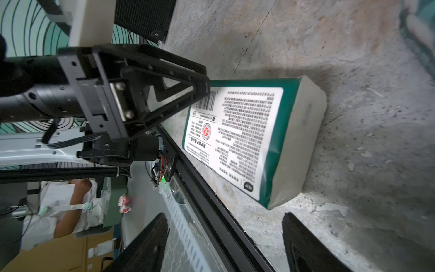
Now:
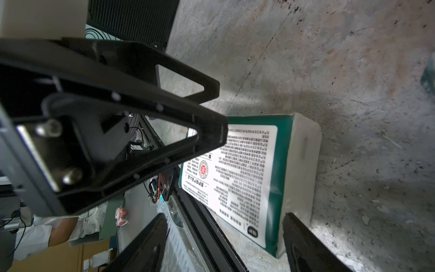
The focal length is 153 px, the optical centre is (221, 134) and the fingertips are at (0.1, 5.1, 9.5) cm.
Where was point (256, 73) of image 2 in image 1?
[253, 48]
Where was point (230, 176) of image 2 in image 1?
[231, 137]
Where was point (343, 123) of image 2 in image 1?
[332, 82]
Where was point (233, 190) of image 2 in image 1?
[233, 149]
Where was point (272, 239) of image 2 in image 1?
[266, 192]
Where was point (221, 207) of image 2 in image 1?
[220, 165]
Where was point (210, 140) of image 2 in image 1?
[201, 92]
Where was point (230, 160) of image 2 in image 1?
[233, 122]
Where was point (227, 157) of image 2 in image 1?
[230, 119]
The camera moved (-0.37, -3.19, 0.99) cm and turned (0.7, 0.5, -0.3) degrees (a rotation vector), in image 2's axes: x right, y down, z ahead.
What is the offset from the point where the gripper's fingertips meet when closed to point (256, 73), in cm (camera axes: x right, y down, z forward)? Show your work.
Match in image 1: (253, 48)
Lens distortion: small, but non-square pixels can throw off triangulation
Estimated depth ≈ 20.1 cm
Right of the camera ≈ 4.6 cm
Down from the camera ≈ -7.5 cm
From the fingertips = (right, down, depth) - fingertips = (4.6, -7.5, 20.1) - (0.1, 5.1, 9.5) = (4.5, -12.6, 10.6) cm
Between the fingers? no
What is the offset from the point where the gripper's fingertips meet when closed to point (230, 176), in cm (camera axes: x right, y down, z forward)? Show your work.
Match in image 1: (231, 137)
Lens distortion: small
Corrected for the turn = (231, 137) rotated by (-0.7, -0.5, 0.3) degrees = (230, 139)
Parallax in y = 139 - 176 = -37 px
Pixels from centre = 139 - 134 = 5 px
Depth = (focal length × move down - pixels from centre × move ahead) / parallax = (153 × (-3.19) - 5 × 0.99) / (-37) = (-488.07 - 4.95) / (-37) = -493.02 / (-37) = 13.3 cm
Right of the camera ≈ 0.8 cm
Down from the camera ≈ 3.4 cm
From the fingertips = (right, down, depth) - fingertips = (0.8, 3.4, 13.3) - (0.1, 5.1, 9.5) = (0.7, -1.7, 3.8) cm
Between the fingers? no
